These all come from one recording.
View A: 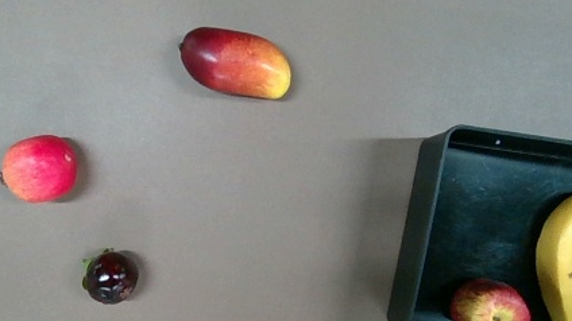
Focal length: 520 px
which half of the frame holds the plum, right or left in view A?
left
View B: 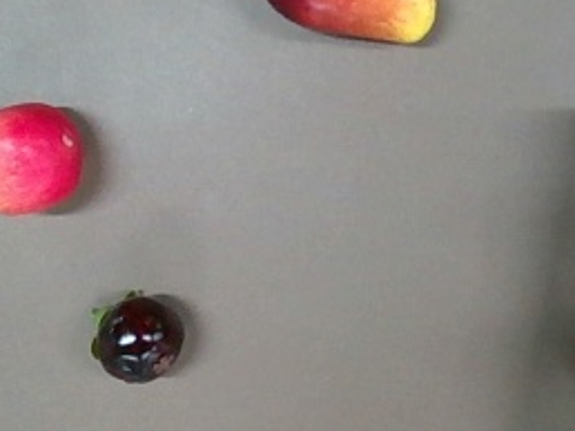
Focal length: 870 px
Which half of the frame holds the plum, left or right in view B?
left
